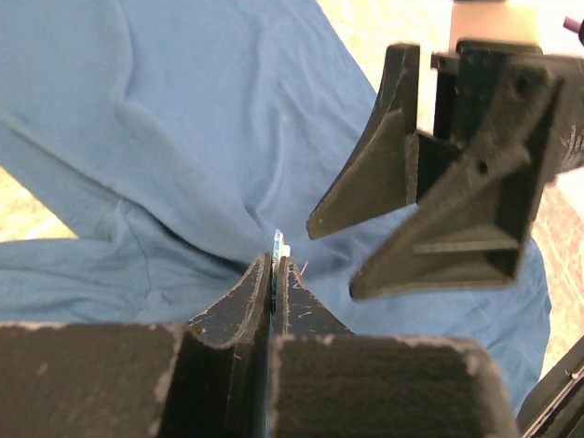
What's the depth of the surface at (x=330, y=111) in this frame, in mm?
433 millimeters

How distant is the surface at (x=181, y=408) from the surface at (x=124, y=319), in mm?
232 millimeters

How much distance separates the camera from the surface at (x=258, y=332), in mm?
78 millimeters

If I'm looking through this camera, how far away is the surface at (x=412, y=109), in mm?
208 millimeters

